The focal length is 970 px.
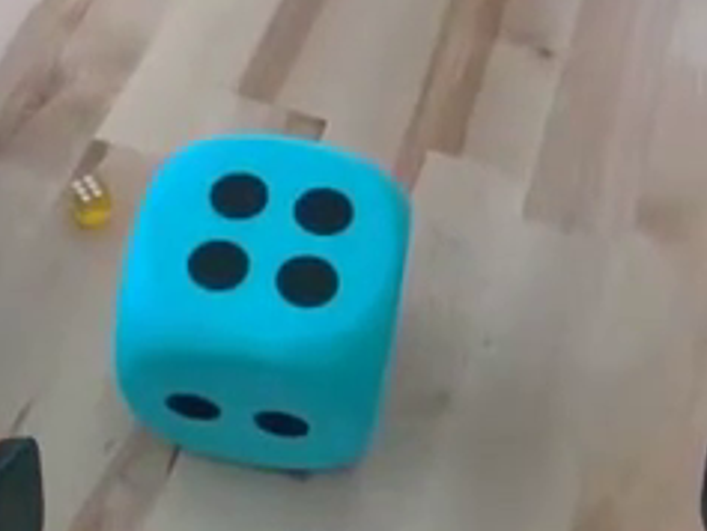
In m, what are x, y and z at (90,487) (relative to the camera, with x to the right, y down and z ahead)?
(-0.087, 0.074, 0.313)

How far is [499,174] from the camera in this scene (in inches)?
15.85

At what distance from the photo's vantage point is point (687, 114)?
0.430m

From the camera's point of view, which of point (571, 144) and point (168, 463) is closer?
point (168, 463)

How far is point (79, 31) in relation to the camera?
0.429 metres

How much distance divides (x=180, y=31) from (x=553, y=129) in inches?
6.68

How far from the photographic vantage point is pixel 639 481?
33.1cm

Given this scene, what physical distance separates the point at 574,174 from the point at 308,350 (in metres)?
0.187

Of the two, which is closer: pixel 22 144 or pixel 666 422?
pixel 666 422

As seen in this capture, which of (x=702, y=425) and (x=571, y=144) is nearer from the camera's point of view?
(x=702, y=425)

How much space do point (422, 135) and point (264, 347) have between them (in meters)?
0.177

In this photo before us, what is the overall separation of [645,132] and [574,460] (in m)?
0.159

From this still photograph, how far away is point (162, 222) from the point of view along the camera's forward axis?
0.913 ft

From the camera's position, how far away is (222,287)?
0.267m

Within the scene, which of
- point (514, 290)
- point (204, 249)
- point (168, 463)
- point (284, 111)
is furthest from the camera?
point (284, 111)

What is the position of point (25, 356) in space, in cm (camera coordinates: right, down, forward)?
(-11.7, 3.3, 33.7)

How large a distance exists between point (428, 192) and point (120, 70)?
0.144 meters

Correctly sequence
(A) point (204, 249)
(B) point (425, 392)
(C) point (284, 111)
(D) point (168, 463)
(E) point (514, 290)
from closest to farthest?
(A) point (204, 249) → (D) point (168, 463) → (B) point (425, 392) → (E) point (514, 290) → (C) point (284, 111)

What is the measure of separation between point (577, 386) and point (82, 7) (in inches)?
10.79

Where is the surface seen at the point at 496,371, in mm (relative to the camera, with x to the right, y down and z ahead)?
(51, 38, 351)

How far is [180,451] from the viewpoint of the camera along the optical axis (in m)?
0.323

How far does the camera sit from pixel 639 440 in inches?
13.39

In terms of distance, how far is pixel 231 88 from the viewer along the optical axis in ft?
1.371
